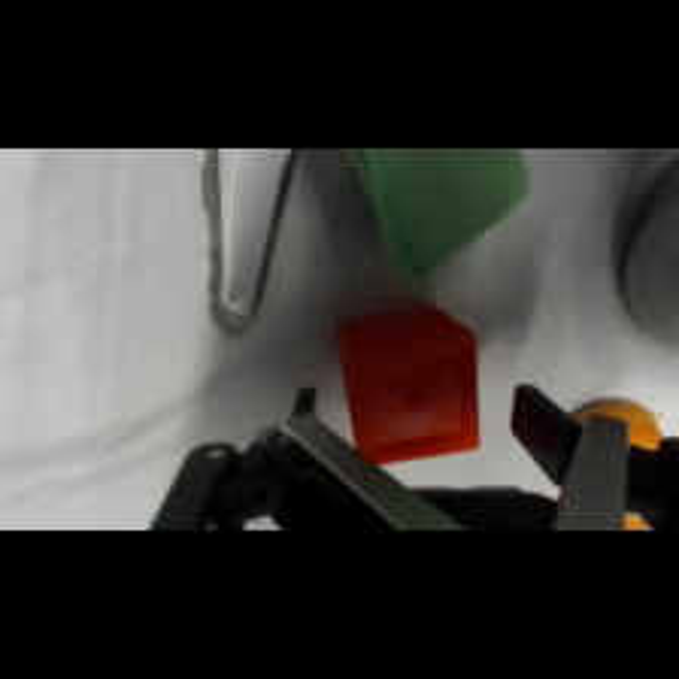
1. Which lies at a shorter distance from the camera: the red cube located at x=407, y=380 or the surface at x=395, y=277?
The red cube located at x=407, y=380.
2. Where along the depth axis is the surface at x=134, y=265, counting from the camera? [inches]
Approx. 7.1 inches.
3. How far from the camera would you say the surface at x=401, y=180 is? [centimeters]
Approx. 11.6 centimeters.
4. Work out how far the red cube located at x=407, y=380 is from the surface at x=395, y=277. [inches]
Approx. 2.4 inches.
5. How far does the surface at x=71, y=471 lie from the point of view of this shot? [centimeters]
Approx. 21.1 centimeters.
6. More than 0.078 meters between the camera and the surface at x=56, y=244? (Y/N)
Y.
